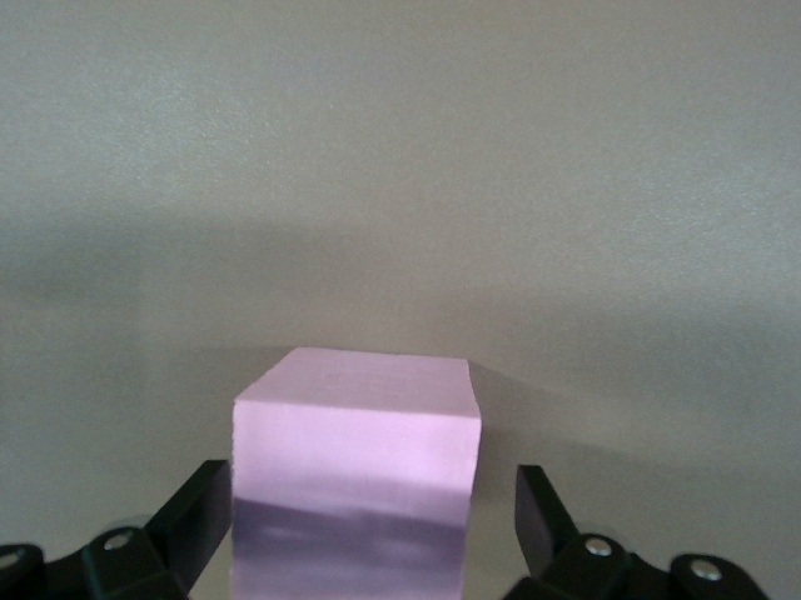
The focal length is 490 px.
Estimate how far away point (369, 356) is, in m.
0.170
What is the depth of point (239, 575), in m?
0.123
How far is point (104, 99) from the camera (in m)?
0.171
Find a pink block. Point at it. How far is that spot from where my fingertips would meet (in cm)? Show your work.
Where the fingertips would meet: at (373, 488), depth ≈ 16.4 cm
Pink block: at (357, 443), depth ≈ 11.5 cm
Forward = object depth - fingertip depth = 11.5 - 16.4 = -4.9 cm
Right of the fingertips ≈ -0.1 cm
Down from the fingertips ≈ -2.9 cm
Total distance = sqrt(forward^2 + right^2 + down^2) = sqrt((-4.9)^2 + (-0.1)^2 + (-2.9)^2) = 5.7 cm
